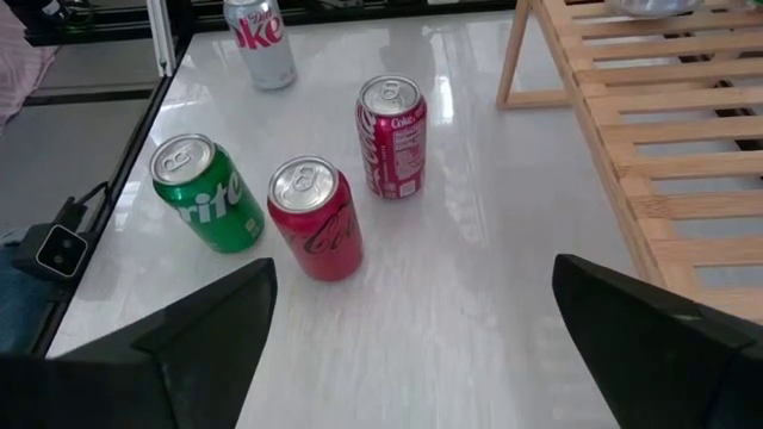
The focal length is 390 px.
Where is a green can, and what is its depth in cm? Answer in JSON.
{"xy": [199, 185], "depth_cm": 31.1}
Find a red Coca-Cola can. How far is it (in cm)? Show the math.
Pixel: (311, 207)
Opposite edges: (284, 237), (352, 200)
Apparent size = √((352 − 284)² + (237 − 200)²) = 77 px
Actual size ≈ 6.1 cm
Distance = focal length × actual size / apparent size = 390 × 6.1 / 77 = 30.9 cm
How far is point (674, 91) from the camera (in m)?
0.249
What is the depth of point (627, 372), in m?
0.079
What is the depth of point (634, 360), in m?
0.077
